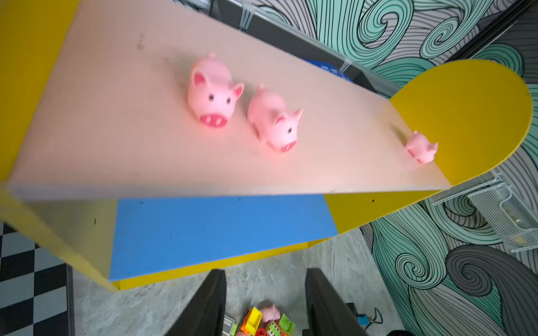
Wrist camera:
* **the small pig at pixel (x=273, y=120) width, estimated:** 4.2cm.
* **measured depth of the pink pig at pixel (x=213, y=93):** 11.4cm.
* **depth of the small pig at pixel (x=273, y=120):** 13.3cm.
